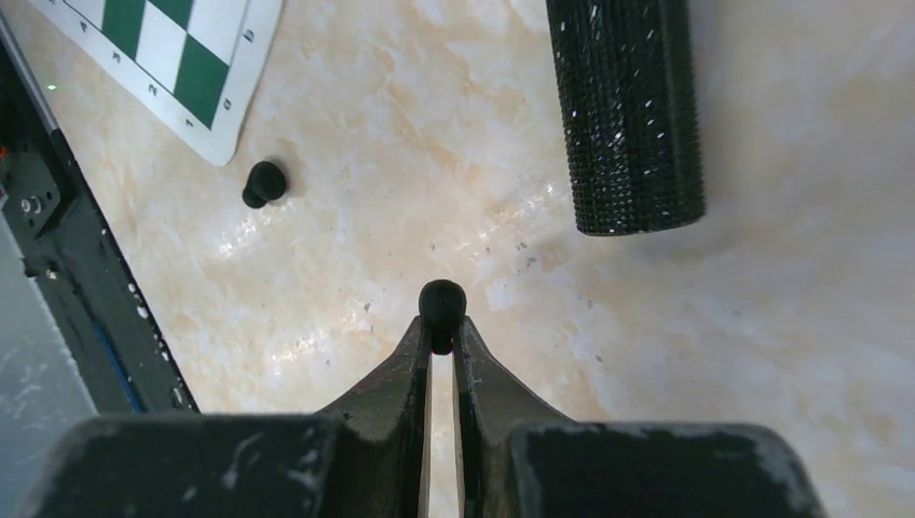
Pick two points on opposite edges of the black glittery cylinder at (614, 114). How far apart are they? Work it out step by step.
Real size ≈ 3.6 cm
Edges: (564, 119), (695, 107)
Size in the image = √((695 − 564)² + (119 − 107)²) = 132 px
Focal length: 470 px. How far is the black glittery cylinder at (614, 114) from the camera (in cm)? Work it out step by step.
Depth = focal length × real size / size in the image = 470 × 3.6 / 132 = 12.8 cm
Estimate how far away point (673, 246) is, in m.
0.163
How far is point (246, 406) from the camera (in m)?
0.293
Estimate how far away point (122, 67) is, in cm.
28.0
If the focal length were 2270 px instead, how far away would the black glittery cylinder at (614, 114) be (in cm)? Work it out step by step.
Depth = focal length × real size / size in the image = 2270 × 3.6 / 132 = 61.9 cm
